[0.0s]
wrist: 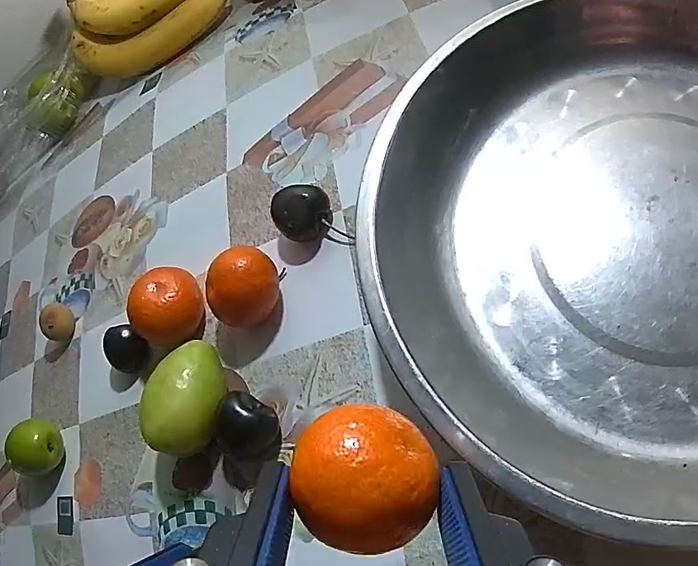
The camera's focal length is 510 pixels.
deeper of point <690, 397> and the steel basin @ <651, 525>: point <690, 397>
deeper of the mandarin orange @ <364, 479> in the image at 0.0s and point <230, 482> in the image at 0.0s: point <230, 482> in the image at 0.0s
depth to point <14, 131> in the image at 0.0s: 42.2 centimetres
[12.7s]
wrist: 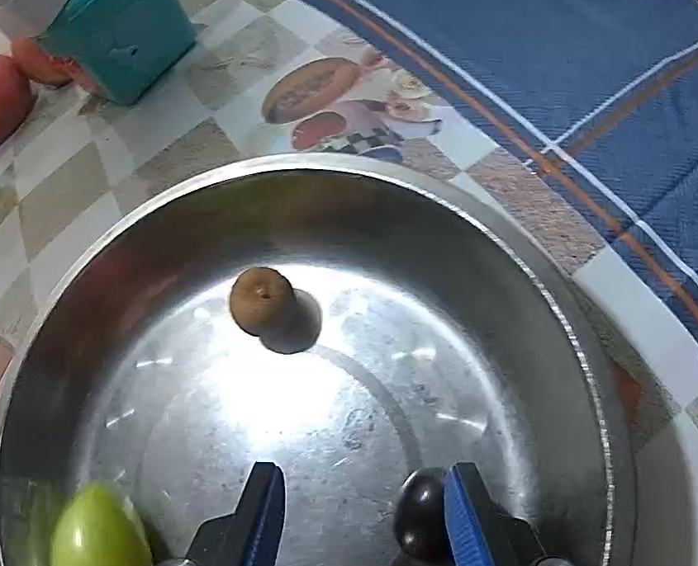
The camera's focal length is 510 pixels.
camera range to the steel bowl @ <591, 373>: 12.2 centimetres
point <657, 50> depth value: 20.3 centimetres
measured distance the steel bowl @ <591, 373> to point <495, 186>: 9.2 centimetres
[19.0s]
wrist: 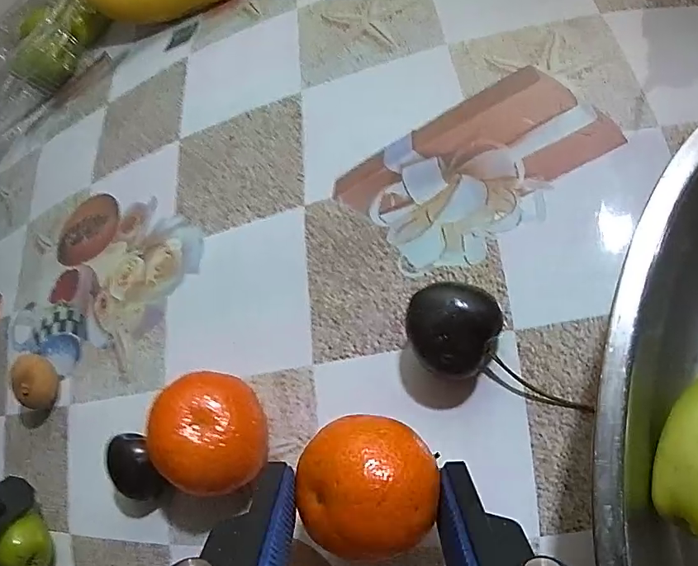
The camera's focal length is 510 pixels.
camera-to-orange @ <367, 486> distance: 10.0 centimetres
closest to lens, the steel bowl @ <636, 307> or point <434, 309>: the steel bowl @ <636, 307>
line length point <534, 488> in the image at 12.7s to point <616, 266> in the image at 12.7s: 8.4 centimetres
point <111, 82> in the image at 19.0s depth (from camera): 28.7 centimetres
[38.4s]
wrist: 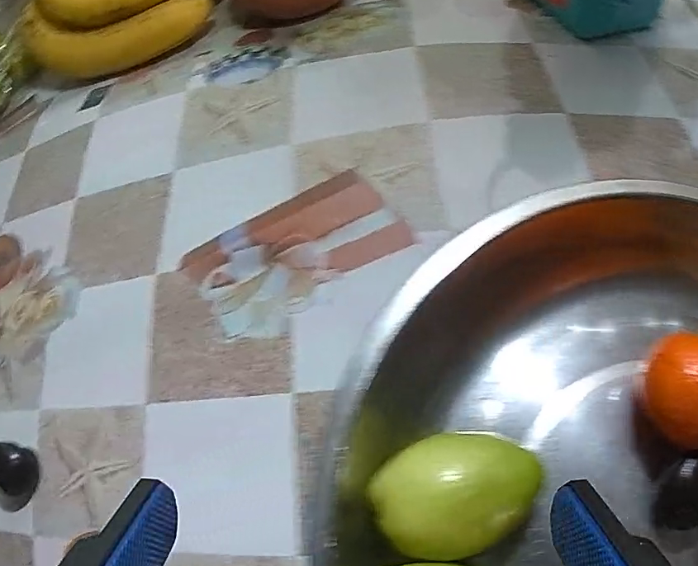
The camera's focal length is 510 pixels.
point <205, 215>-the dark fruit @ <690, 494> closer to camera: the dark fruit @ <690, 494>
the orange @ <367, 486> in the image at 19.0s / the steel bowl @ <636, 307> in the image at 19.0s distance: 7.3 centimetres
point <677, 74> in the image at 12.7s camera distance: 19.4 centimetres
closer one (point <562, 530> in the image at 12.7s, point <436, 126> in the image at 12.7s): point <562, 530> in the image at 12.7s
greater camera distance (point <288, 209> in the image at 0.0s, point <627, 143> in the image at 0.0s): point <288, 209> in the image at 0.0s
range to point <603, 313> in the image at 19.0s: 13.5 centimetres
